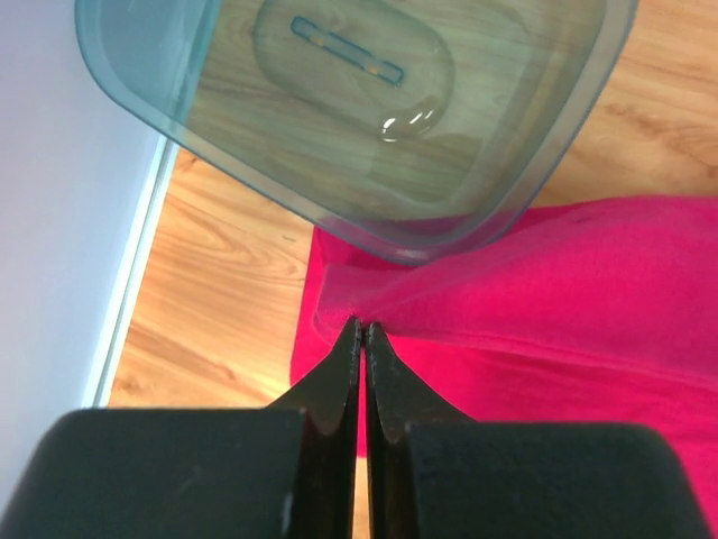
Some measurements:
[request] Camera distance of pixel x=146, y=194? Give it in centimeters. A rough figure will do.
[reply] 41 cm or so.
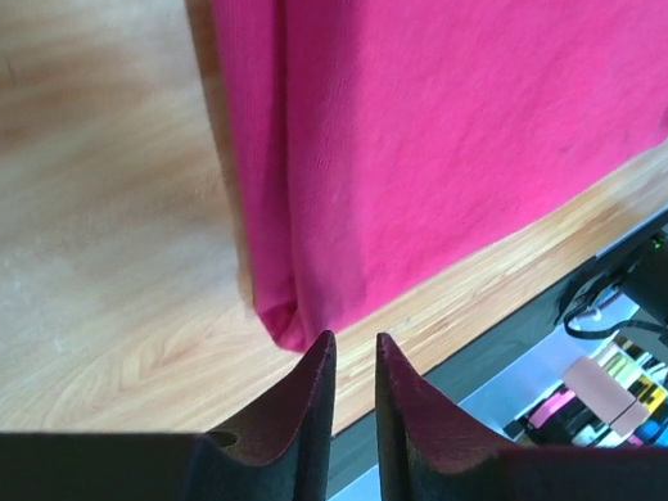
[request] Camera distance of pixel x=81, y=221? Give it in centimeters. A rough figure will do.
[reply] 11 cm or so.
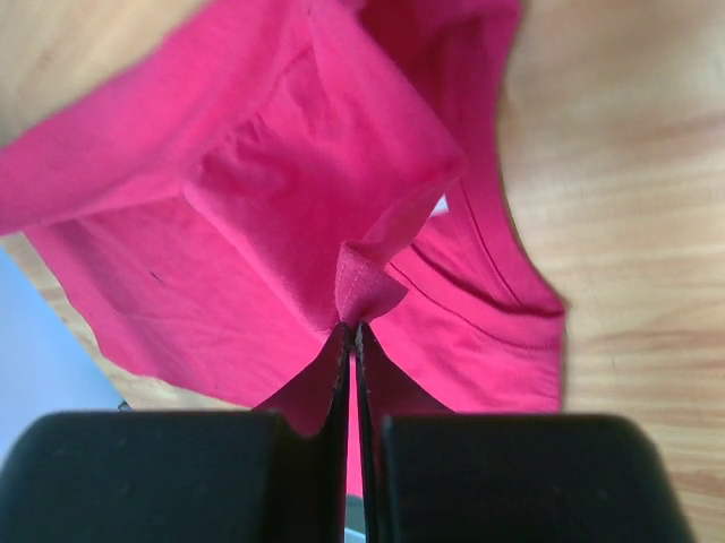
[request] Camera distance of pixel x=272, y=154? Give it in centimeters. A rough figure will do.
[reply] 26 cm or so.
